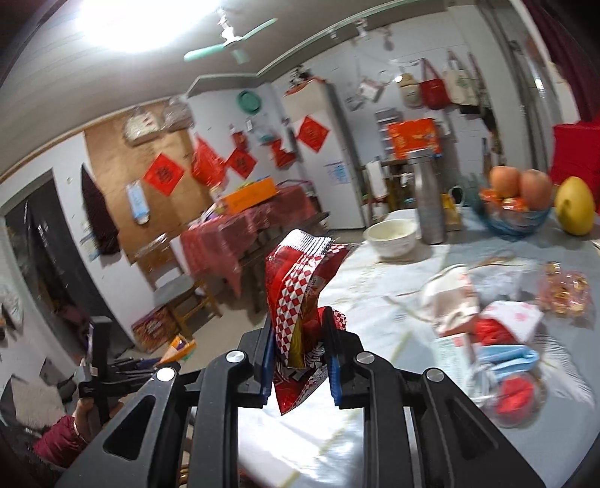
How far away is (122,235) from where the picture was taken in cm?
156.2

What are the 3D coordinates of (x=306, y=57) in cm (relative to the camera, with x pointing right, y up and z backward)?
(5.9, 226.7, -192.6)

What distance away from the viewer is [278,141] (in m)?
2.68

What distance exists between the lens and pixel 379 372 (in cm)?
6.8

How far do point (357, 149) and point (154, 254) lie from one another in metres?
2.35

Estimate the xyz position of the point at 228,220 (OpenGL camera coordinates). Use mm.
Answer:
(-472, 230, -1426)

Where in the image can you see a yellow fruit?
(573, 207)

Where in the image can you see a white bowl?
(392,234)

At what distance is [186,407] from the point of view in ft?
0.20

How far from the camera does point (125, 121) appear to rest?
1374 millimetres

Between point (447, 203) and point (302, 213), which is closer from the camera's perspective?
point (447, 203)

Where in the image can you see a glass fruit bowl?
(514, 214)

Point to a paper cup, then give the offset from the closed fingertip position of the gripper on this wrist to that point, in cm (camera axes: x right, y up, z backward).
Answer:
(450, 300), offset (18.1, -1.8, -10.9)

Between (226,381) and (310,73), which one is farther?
(310,73)

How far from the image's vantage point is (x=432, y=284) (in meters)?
0.27

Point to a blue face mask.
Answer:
[506,356]

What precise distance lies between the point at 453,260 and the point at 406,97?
6.996 ft

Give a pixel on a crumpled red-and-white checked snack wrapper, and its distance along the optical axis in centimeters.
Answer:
(300, 285), 8.7 centimeters

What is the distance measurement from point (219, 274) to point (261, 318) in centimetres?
45.0

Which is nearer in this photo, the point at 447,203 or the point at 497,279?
the point at 497,279

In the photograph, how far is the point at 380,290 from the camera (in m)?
0.36

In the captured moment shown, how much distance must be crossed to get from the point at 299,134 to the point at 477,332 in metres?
2.58

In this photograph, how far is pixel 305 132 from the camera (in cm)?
227.2
